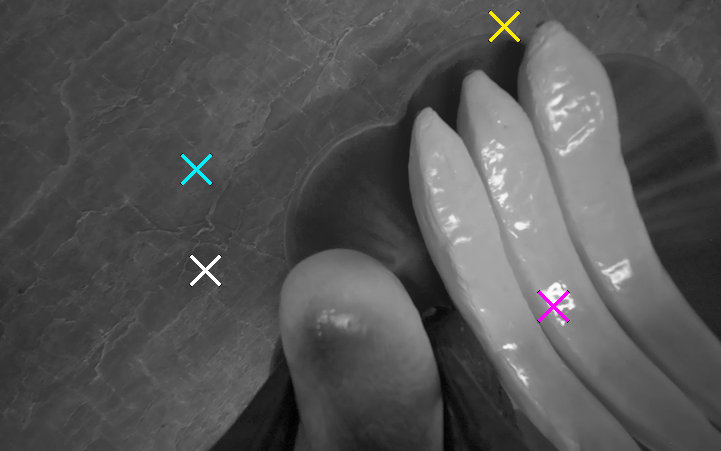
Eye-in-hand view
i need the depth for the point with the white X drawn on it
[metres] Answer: 0.160
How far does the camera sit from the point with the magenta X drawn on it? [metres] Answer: 0.133
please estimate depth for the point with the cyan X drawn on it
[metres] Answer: 0.162
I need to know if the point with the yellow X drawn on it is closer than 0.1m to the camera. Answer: no
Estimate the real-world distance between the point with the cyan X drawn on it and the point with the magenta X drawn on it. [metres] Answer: 0.221
